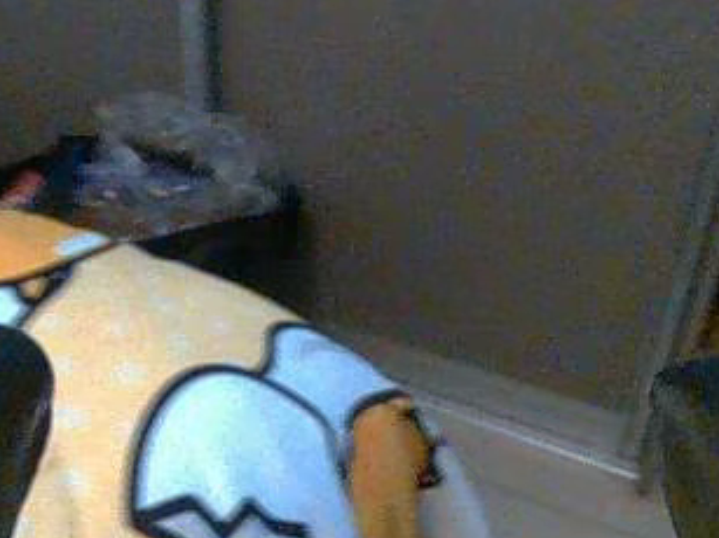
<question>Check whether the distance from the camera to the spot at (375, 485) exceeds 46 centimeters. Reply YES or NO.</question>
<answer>NO.</answer>
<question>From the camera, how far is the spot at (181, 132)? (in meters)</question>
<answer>1.124</answer>
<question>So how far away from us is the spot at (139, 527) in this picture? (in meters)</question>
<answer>0.288</answer>
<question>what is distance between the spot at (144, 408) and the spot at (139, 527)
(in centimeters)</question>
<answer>4.6</answer>
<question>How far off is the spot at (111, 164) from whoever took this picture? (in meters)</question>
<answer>1.103</answer>
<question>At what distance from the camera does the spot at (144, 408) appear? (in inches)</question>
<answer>12.6</answer>
